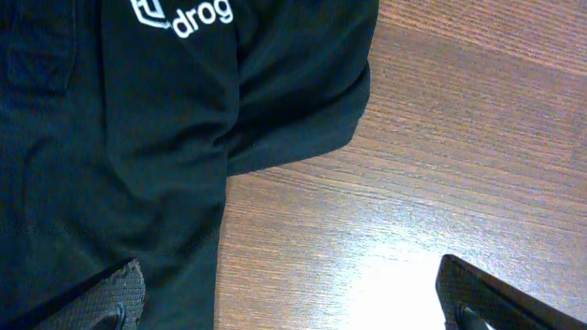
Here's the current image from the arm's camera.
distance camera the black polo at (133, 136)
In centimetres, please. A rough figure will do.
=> Around 15 cm
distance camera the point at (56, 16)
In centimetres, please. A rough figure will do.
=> Around 14 cm
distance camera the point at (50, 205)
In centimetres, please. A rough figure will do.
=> Around 16 cm
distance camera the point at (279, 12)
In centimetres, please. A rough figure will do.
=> Around 14 cm
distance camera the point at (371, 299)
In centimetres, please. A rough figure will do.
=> Around 22 cm
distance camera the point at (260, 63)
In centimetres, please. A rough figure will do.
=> Around 15 cm
